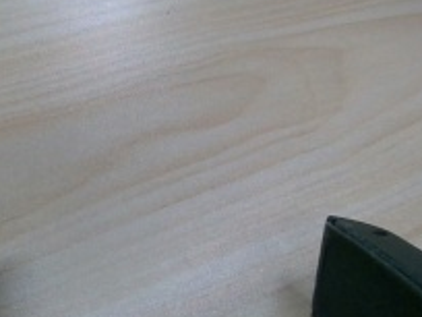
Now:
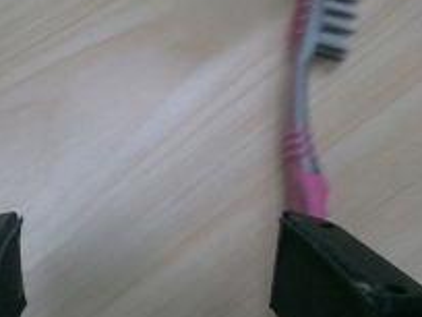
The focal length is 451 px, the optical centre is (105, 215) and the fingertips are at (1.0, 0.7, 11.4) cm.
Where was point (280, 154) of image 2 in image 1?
out of view
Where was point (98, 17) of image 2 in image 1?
[383, 1]
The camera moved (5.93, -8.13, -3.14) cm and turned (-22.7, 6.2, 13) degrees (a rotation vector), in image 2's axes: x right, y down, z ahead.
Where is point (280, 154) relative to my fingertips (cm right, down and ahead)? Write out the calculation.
In image 1: out of view, so can't triangulate
Estimated depth ≈ 14.7 cm
Right of the camera = (x - centre x) * depth / focal length = (280 - 105) * 14.7 / 451 = 5.7 cm
Down from the camera = (y - centre y) * depth / focal length = (154 - 215) * 14.7 / 451 = -2.0 cm
From the fingertips = (right, down, depth) - fingertips = (5.7, -2.0, 14.7) - (1.0, 0.7, 11.4) = (4.7, -2.7, 3.3) cm
Between the fingers? no
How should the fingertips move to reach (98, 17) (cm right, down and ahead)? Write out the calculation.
In image 1: (383, 1)
Lens distortion: small
With the camera's turn undone = (383, 1) rotated by (22.7, -6.2, -13) degrees = (314, -339)
Shift in y = -339 - 17 = -356 px
Pixels from centre = -339 - 215 = -554 px
Depth = (focal length * move down - pixels from centre * move ahead) / shift = (451 * (-8.13) - (-554) * (-3.14)) / (-356) = (-3666.63 - 1739.56) / (-356) = -5406.19 / (-356) = 15.2 cm
Right of the camera = (x - centre x) * depth / focal length = (98 - 105) * 15.2 / 451 = -0.2 cm
Down from the camera = (y - centre y) * depth / focal length = (17 - 215) * 15.2 / 451 = -6.7 cm
From the fingertips = (right, down, depth) - fingertips = (-0.2, -6.7, 15.2) - (1.0, 0.7, 11.4) = (-1.2, -7.4, 3.8) cm
Between the fingers? no
